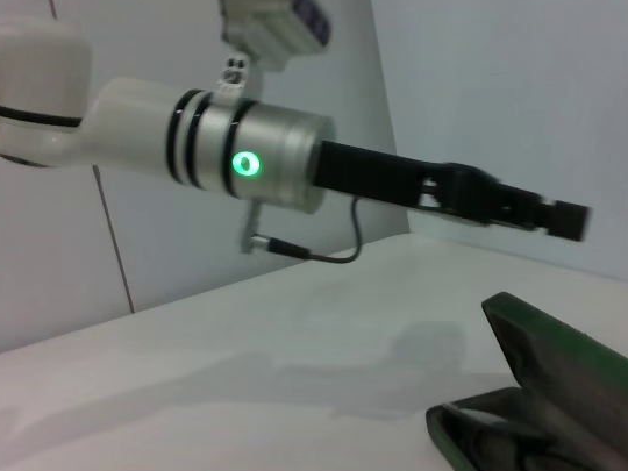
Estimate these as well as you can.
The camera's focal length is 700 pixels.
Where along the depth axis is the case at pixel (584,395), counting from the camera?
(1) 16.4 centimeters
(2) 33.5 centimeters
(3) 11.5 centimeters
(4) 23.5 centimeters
2
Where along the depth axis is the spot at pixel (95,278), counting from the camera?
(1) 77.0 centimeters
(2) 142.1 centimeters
1
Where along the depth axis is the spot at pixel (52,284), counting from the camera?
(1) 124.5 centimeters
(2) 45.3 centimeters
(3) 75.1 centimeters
3
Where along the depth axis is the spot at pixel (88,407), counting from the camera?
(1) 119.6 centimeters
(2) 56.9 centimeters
2
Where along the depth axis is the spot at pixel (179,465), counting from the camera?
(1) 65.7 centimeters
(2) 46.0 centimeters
2
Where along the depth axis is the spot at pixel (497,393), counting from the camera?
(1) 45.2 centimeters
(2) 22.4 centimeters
1
